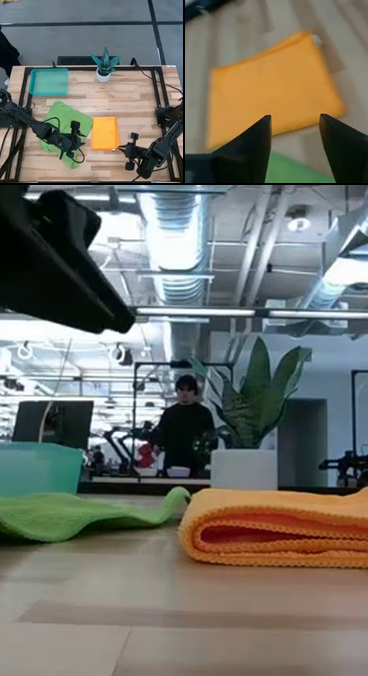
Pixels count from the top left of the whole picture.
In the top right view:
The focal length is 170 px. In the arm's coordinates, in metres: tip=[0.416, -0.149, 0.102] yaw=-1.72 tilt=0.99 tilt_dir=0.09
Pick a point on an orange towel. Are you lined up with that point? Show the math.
Orange towel: pixel (267, 87)
Spot straight below the gripper: (319, 158)
Offset right in the picture: about -0.068 m
Offset up in the picture: about 0.115 m
Picture right, in the arm's axes = (cos(yaw), sin(yaw)) = (cos(-1.72), sin(-1.72)) = (-0.149, -0.989)
Picture up, in the arm's axes = (-sin(yaw), cos(yaw)) = (0.989, -0.149)
Move = offset right * picture right + offset up * picture up = -0.068 * (-0.149, -0.989) + 0.115 * (0.989, -0.149) = (0.124, 0.050) m
New position = tip + move = (0.416, -0.149) + (0.124, 0.050) = (0.540, -0.099) m
Length of the move = sqrt(0.124^2 + 0.050^2) = 0.134 m
Lined up (within 0.02 m)? 0.134 >= 0.02, so no
